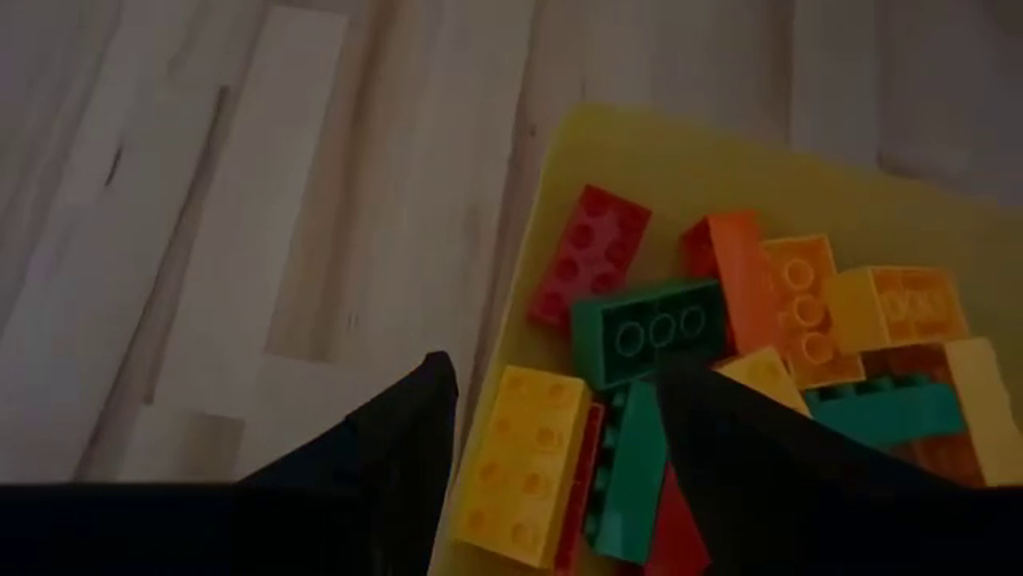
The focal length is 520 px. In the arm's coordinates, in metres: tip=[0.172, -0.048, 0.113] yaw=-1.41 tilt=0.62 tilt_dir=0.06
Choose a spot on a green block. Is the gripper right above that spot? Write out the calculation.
Green block: at (659, 320)
Going straight down, the gripper lands at: (527, 404)
Error right in the picture ~ 0.053 m
Error up in the picture ~ 0.033 m
Picture right, in the arm's axes = (cos(yaw), sin(yaw)) = (cos(-1.41), sin(-1.41)) = (0.160, -0.987)
Picture up, in the arm's axes = (-sin(yaw), cos(yaw)) = (0.987, 0.160)
Move = error right * picture right + error up * picture up = 0.053 * (0.160, -0.987) + 0.033 * (0.987, 0.160) = (0.041, -0.047) m
New position = tip + move = (0.172, -0.048) + (0.041, -0.047) = (0.213, -0.095) m
Length of the move = sqrt(0.041**2 + (-0.047)**2) = 0.062 m
Lined up (within 0.02 m)? 0.062 >= 0.02, so no
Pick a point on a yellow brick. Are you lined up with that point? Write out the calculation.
Yellow brick: at (528, 455)
Going straight down, the gripper lands at: (527, 404)
Error right in the picture ~ 0.000 m
Error up in the picture ~ -0.017 m
Picture right, in the arm's axes = (cos(yaw), sin(yaw)) = (cos(-1.41), sin(-1.41)) = (0.160, -0.987)
Picture up, in the arm's axes = (-sin(yaw), cos(yaw)) = (0.987, 0.160)
Move = error right * picture right + error up * picture up = 0.000 * (0.160, -0.987) + (-0.017) * (0.987, 0.160) = (-0.017, -0.003) m
New position = tip + move = (0.172, -0.048) + (-0.017, -0.003) = (0.155, -0.051) m
Length of the move = sqrt((-0.017)**2 + (-0.003)**2) = 0.017 m
Lined up (within 0.02 m)? 0.017 < 0.02, so yes
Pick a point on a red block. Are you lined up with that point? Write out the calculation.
Red block: at (605, 229)
Going straight down, the gripper lands at: (527, 404)
Error right in the picture ~ 0.034 m
Error up in the picture ~ 0.073 m
Picture right, in the arm's axes = (cos(yaw), sin(yaw)) = (cos(-1.41), sin(-1.41)) = (0.160, -0.987)
Picture up, in the arm's axes = (-sin(yaw), cos(yaw)) = (0.987, 0.160)
Move = error right * picture right + error up * picture up = 0.034 * (0.160, -0.987) + 0.073 * (0.987, 0.160) = (0.077, -0.022) m
New position = tip + move = (0.172, -0.048) + (0.077, -0.022) = (0.249, -0.070) m
Length of the move = sqrt(0.077**2 + (-0.022)**2) = 0.080 m
Lined up (within 0.02 m)? 0.080 >= 0.02, so no
